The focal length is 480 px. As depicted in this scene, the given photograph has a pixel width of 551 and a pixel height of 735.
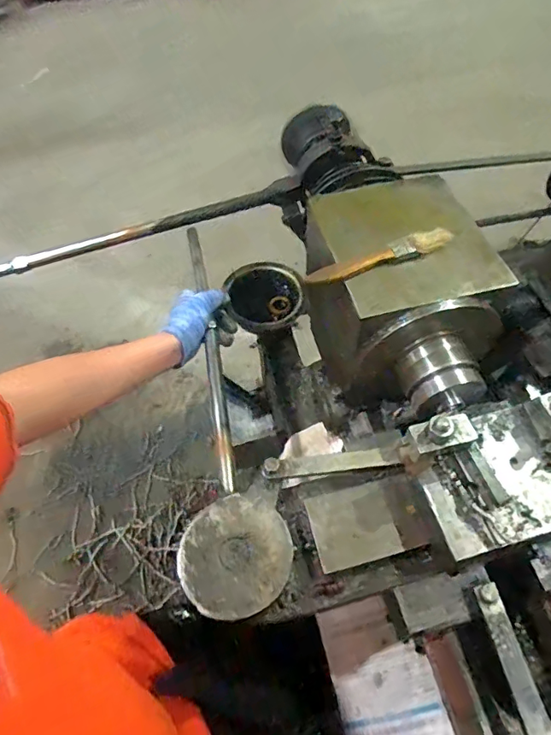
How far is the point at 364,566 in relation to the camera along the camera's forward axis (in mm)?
445

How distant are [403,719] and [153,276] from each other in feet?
1.980

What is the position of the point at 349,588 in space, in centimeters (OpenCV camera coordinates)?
(6.7, 19.5, 44.3)

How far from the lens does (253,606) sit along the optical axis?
1.360ft

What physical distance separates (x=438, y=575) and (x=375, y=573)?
0.191 feet

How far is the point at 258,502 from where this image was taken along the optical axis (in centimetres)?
45.8

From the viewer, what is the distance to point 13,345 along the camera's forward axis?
0.722 metres

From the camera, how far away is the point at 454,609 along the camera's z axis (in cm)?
43.0

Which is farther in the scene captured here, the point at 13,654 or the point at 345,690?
the point at 345,690

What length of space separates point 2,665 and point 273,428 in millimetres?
506

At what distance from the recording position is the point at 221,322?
2.080ft

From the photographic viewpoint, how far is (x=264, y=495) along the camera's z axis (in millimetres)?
464

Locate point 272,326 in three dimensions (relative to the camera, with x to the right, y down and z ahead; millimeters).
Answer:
(-4, -68, 750)

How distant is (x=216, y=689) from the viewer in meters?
0.612

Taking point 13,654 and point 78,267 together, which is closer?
point 13,654

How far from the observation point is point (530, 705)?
1.265ft

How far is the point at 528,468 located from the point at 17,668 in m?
0.407

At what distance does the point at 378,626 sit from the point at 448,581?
128 mm

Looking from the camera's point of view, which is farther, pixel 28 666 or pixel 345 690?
pixel 345 690

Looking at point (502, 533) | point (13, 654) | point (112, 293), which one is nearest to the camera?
point (13, 654)

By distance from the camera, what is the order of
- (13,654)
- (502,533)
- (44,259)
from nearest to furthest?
(13,654), (502,533), (44,259)

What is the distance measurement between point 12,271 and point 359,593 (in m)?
0.557

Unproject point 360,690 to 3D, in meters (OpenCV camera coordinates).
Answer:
(0.088, 0.326, 0.513)
